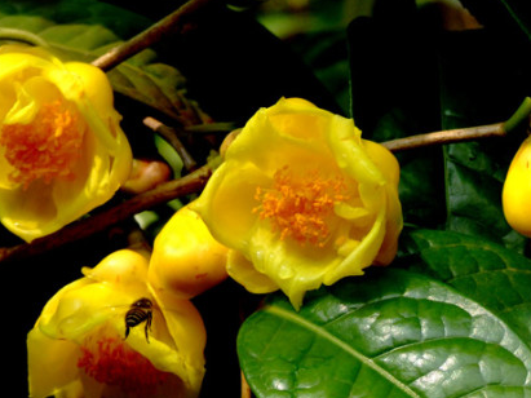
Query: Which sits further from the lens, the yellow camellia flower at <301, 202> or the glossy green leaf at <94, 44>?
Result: the glossy green leaf
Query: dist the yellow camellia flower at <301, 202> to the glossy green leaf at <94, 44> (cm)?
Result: approximately 10.6 cm
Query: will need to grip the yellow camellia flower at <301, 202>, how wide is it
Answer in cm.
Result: approximately 5.4 cm
